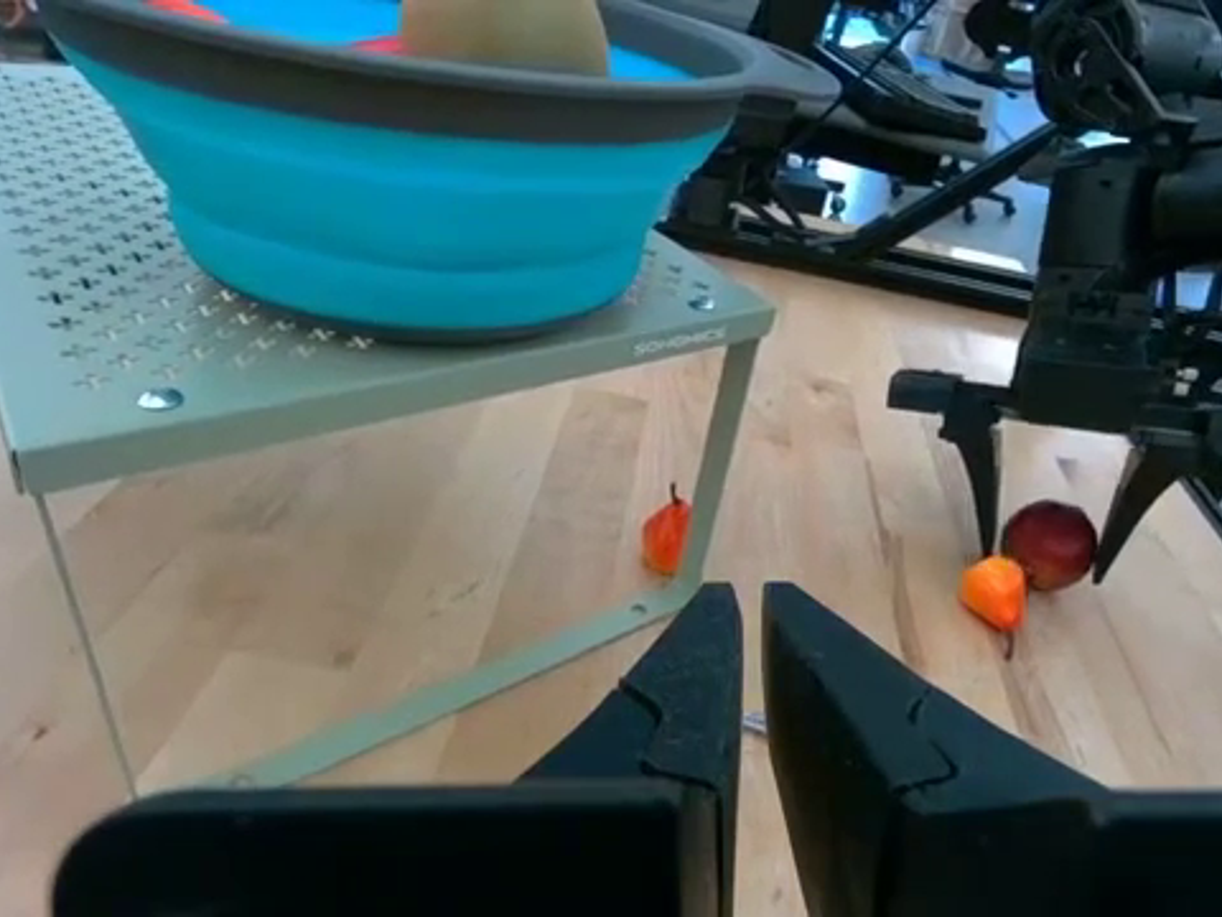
### Suppose I mirror this picture across its horizontal axis. Would the fruit at 1050,536 then appear on the left or right?
A: right
B: left
A

### Pushing the fruit at 1050,536 leftward: does that bring it nearer the image centre?
A: no
B: yes
B

